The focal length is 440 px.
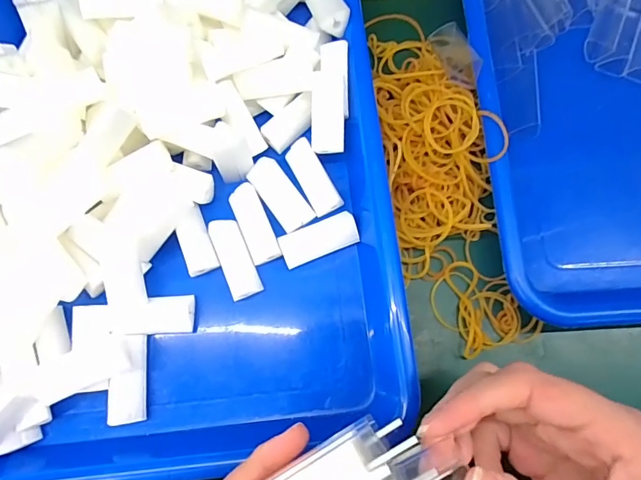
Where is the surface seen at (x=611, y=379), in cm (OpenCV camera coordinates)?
(16.7, 8.1, 25.2)

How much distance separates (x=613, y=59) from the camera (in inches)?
11.17

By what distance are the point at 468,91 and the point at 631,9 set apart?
12.9 centimetres

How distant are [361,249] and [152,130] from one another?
0.442ft

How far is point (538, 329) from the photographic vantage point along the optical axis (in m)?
0.26

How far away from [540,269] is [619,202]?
7.0 cm

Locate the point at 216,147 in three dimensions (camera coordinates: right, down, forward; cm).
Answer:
(-5.9, -5.3, 24.8)

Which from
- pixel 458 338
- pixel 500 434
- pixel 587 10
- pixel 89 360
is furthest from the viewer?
pixel 587 10

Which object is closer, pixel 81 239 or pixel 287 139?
pixel 81 239

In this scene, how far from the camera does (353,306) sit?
0.25m

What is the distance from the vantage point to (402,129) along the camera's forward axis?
0.27 m

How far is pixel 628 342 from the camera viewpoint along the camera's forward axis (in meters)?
0.26

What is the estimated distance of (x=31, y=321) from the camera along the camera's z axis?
0.23 meters

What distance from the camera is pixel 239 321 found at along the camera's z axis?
24.9 centimetres

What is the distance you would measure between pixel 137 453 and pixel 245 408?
2.50 inches

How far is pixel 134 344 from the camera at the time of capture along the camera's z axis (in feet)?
0.77

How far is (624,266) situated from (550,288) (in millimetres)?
47

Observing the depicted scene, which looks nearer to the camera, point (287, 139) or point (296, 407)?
point (296, 407)

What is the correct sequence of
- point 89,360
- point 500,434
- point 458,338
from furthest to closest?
point 458,338 > point 89,360 > point 500,434

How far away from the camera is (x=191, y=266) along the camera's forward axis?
246 millimetres

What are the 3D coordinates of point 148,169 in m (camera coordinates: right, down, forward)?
(-0.096, -0.040, 0.244)

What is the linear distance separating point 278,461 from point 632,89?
1.027ft

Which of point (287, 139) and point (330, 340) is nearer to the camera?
point (330, 340)
